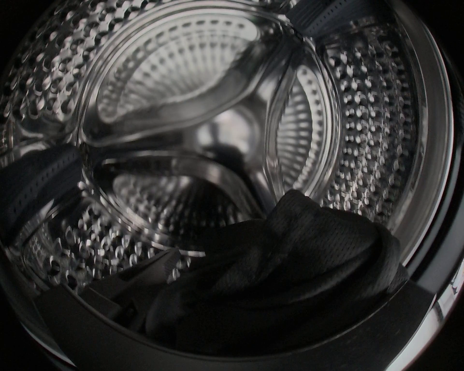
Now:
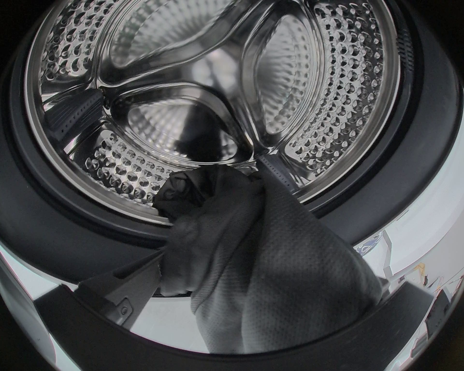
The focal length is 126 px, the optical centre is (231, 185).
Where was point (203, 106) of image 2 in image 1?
[210, 182]
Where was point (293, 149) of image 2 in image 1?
hidden
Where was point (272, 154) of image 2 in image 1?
hidden
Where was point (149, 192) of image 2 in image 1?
hidden
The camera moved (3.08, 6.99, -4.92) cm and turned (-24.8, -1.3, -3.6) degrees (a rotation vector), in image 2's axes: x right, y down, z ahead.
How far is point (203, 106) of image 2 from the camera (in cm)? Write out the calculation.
Match in image 1: (210, 182)
Lens distortion: too large to triangulate
Estimated depth ≈ 22.2 cm
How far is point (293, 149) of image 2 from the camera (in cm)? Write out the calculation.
Match in image 1: hidden, so can't triangulate
Estimated depth ≈ 28.1 cm
